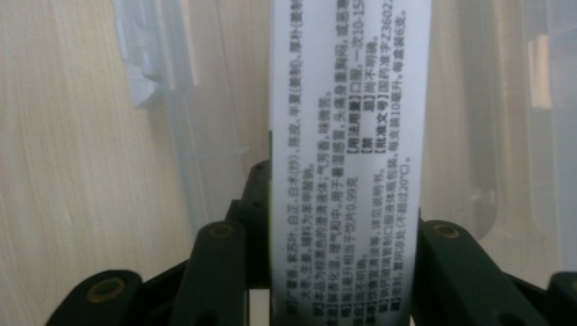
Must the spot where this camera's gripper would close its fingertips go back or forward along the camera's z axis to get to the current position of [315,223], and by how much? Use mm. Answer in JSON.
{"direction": "back", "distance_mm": 48}

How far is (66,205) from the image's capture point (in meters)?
0.203

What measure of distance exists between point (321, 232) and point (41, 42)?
0.232 m

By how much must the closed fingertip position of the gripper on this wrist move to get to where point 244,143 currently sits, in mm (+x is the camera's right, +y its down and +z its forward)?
(-39, -20, 89)

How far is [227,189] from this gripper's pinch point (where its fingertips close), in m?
0.106

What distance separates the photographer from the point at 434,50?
0.647ft

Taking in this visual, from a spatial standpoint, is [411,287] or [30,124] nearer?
[411,287]

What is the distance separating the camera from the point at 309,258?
2.59 inches

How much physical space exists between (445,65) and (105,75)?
22.8 centimetres

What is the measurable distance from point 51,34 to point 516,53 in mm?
310

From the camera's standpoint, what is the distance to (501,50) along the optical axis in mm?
198

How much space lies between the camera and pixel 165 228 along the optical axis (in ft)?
0.678

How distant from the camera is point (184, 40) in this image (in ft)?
0.636

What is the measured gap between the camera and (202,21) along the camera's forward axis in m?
0.193

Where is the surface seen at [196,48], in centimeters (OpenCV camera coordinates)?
(-6.0, -7.6, 19.5)

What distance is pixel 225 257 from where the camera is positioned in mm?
65

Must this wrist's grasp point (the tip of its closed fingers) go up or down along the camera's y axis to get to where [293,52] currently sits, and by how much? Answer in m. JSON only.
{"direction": "up", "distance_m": 0.029}

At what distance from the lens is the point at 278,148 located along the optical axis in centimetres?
6.2

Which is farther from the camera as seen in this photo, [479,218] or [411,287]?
[479,218]

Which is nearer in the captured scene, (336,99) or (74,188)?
(336,99)

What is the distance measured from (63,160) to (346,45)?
0.717ft

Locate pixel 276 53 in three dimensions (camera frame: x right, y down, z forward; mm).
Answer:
(-2, -22, 59)

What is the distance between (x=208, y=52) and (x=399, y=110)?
0.543 feet

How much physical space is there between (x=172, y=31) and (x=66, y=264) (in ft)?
0.585

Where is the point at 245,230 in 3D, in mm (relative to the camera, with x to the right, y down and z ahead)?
(-12, 18, 81)
